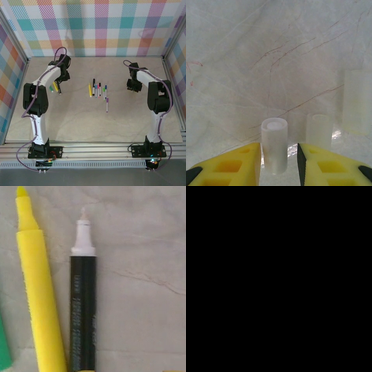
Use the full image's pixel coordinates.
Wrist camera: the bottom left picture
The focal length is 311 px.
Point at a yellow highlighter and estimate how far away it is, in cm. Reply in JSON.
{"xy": [40, 297], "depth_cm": 16.7}
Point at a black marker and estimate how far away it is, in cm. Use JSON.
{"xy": [83, 318], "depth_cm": 16.5}
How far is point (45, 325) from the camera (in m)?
0.167
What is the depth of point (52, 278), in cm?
18.0
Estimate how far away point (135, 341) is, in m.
0.176
